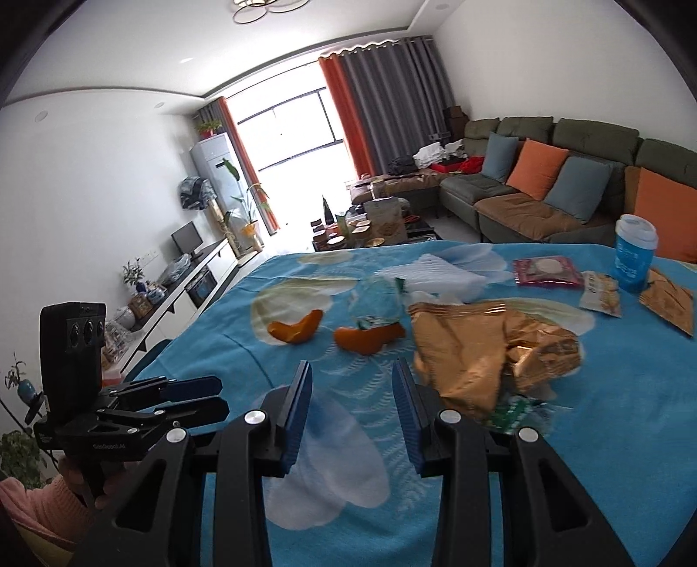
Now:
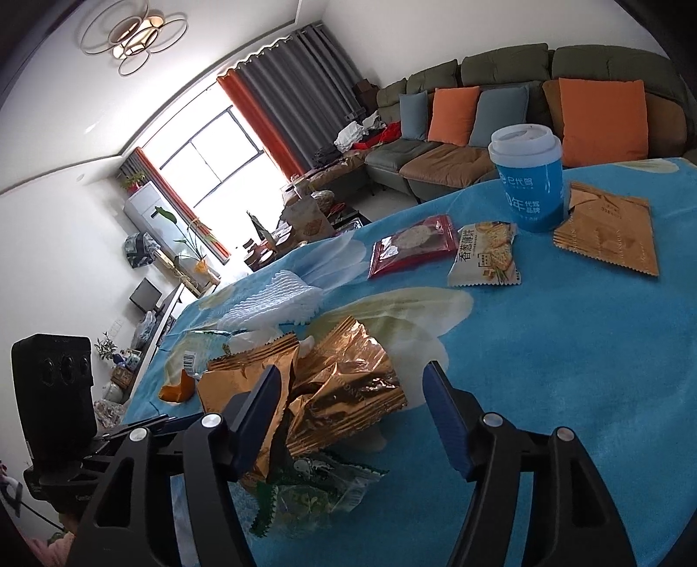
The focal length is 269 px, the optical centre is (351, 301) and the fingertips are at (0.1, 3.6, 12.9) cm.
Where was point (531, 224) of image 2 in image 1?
[626, 284]
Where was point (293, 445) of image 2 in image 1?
[521, 380]
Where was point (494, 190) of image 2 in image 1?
[602, 253]
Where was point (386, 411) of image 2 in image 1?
[573, 366]
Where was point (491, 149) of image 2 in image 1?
[619, 226]
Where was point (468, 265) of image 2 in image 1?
[593, 297]
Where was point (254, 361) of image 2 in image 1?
[454, 316]
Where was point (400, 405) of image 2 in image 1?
[574, 365]
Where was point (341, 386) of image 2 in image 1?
[554, 342]
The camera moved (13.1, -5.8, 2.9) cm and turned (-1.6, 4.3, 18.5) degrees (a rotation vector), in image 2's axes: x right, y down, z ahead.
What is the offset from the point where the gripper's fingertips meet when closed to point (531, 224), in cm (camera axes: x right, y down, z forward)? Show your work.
In image 1: (626, 284)
Lens distortion: too large to triangulate
Depth ~ 15.9 cm
Right of the camera ~ 13.3 cm
Down from the camera ~ -5.7 cm
From the fingertips = (right, down, depth) - fingertips = (13.3, -5.7, 15.9) - (0.1, 3.6, 12.9) = (13.2, -9.3, 3.0) cm
Is that point where the fingertips would close? no
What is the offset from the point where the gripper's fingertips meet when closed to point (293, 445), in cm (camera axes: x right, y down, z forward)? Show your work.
In image 1: (521, 380)
Lens distortion: too large to triangulate
Depth ~ 11.6 cm
Right of the camera ~ -2.8 cm
Down from the camera ~ 7.0 cm
From the fingertips = (right, down, depth) - fingertips = (-2.8, 7.0, 11.6) - (0.1, 3.6, 12.9) = (-2.9, 3.4, -1.3) cm
Is that point where the fingertips would close? no
